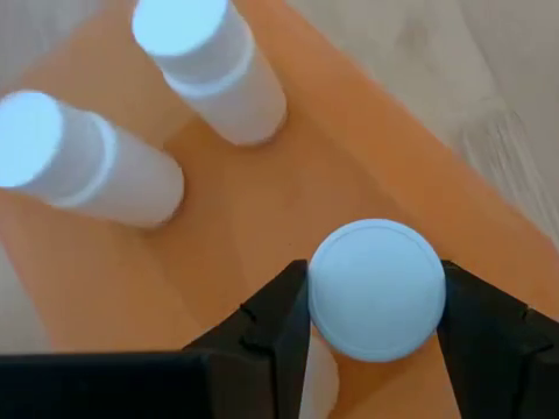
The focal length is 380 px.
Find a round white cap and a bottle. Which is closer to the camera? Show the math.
Round white cap: pixel (375, 274), depth ≈ 9.4 cm
Bottle: pixel (192, 33), depth ≈ 12.8 cm
Compare the depths: 9.4 < 12.8
Answer: round white cap
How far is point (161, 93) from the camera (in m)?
0.203
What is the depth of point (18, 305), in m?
0.189
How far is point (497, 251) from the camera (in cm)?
15.7
